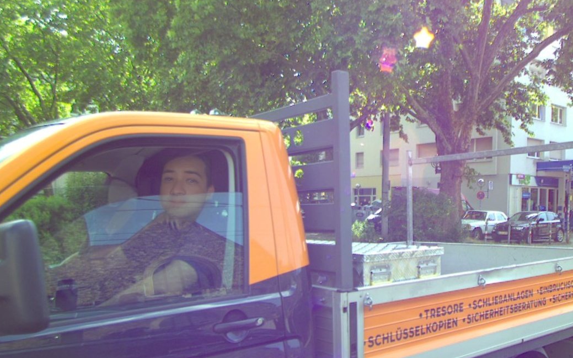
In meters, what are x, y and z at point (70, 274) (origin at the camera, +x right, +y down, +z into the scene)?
(-0.82, 0.35, 2.14)

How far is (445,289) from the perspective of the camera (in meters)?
4.51

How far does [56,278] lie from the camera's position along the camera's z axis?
2208mm

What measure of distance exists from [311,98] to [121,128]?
2.67ft

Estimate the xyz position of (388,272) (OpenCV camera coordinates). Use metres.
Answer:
(0.96, 0.84, 5.02)

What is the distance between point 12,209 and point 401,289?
3.58 meters

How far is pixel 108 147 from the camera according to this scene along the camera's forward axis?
6.34ft

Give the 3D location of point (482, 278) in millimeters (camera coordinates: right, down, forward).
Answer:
(1677, 816, 4502)

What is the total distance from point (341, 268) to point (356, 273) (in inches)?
8.4

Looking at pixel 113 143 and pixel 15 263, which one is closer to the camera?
pixel 15 263

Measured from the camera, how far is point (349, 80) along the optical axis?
7.26 feet

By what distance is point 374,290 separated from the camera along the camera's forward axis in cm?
462

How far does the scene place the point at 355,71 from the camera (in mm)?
2165

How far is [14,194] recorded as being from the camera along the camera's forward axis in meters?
1.68

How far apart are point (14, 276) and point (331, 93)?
51.2 inches

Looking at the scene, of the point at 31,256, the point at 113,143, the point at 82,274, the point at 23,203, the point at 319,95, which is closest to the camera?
the point at 31,256

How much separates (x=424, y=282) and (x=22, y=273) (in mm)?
3896

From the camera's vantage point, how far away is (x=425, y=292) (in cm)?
448

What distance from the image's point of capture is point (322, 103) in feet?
7.55

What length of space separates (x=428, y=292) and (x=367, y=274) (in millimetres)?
592

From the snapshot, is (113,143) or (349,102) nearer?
(113,143)

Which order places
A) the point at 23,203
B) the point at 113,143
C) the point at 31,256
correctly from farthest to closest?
the point at 113,143, the point at 23,203, the point at 31,256

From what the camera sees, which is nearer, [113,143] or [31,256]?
[31,256]
